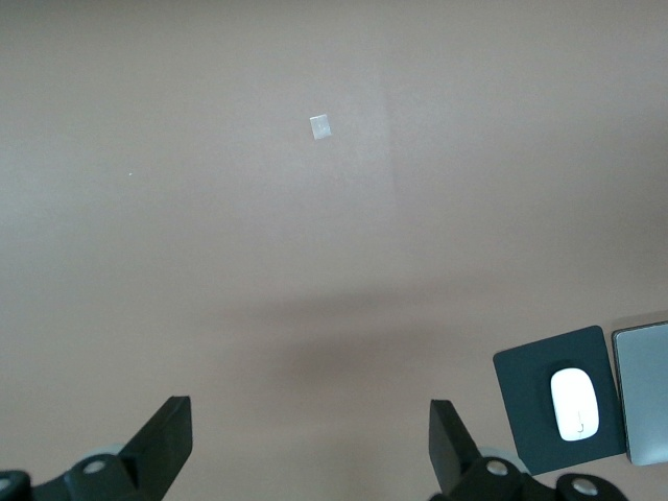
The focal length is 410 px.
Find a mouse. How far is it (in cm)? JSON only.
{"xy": [574, 396], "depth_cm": 57.4}
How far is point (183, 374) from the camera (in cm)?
61.0
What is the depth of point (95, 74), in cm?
55.7
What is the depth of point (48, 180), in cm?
57.8
